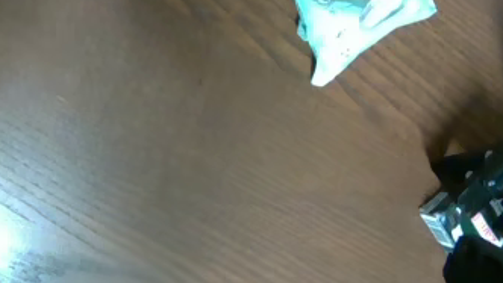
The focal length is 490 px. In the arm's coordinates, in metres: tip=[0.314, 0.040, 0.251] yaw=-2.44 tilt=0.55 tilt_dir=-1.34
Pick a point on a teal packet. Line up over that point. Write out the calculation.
Teal packet: at (350, 12)
Going straight down, the gripper lands at: (105, 148)
Gap right in the image ≈ 0.167 m
Gap up in the image ≈ 0.097 m
Image right, in the arm's axes = (cos(yaw), sin(yaw)) = (cos(-2.44), sin(-2.44)) = (-0.764, -0.645)
Image up, in the arm's axes = (-sin(yaw), cos(yaw)) = (0.645, -0.764)
Move = gap right × image right + gap up × image up = 0.167 × (-0.764, -0.645) + 0.097 × (0.645, -0.764) = (-0.065, -0.182) m
New position = tip + move = (0.314, 0.040) + (-0.065, -0.182) = (0.249, -0.142) m
Distance to move = √((-0.065)² + (-0.182)²) = 0.193 m
Already lined up (within 0.02 m)? 0.193 ≥ 0.02, so no
